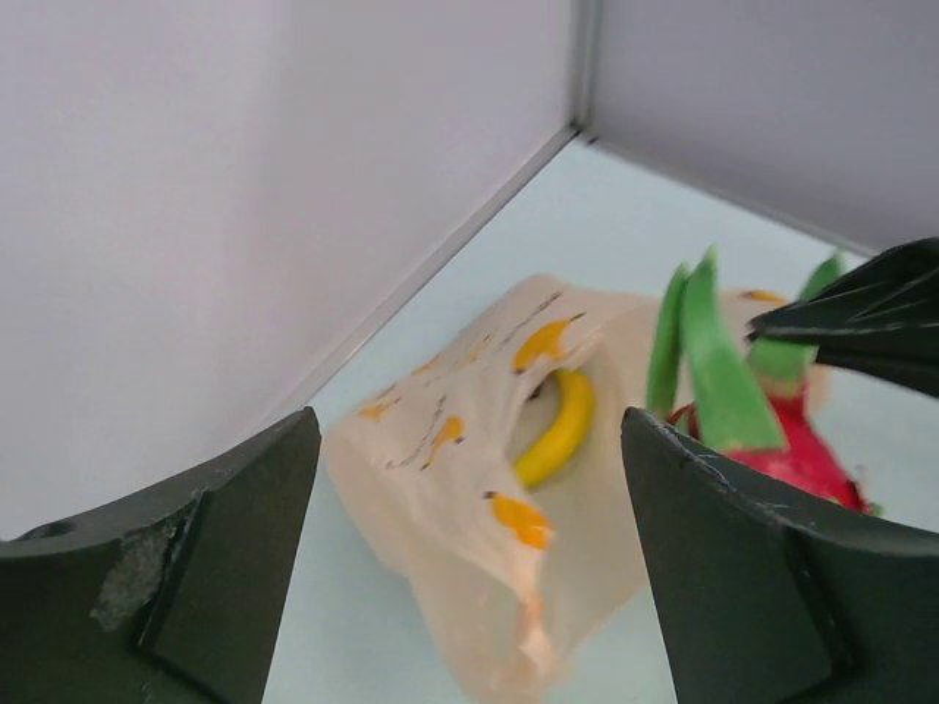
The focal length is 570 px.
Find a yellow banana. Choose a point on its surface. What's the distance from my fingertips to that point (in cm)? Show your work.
Where the fingertips would meet: at (465, 422), depth ≈ 14.9 cm
Yellow banana: at (559, 443), depth ≈ 58.1 cm
Ahead = object depth − fingertip depth = 58.1 − 14.9 = 43.2 cm
Right of the fingertips ≈ 9.0 cm
Down from the fingertips ≈ 7.3 cm
Straight-line distance = √(ahead² + right² + down²) = √(43.2² + 9.0² + 7.3²) = 44.7 cm
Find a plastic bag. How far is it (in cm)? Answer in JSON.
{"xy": [517, 571], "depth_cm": 26.9}
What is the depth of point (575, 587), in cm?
53.1
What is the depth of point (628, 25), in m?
0.78
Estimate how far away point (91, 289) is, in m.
0.42
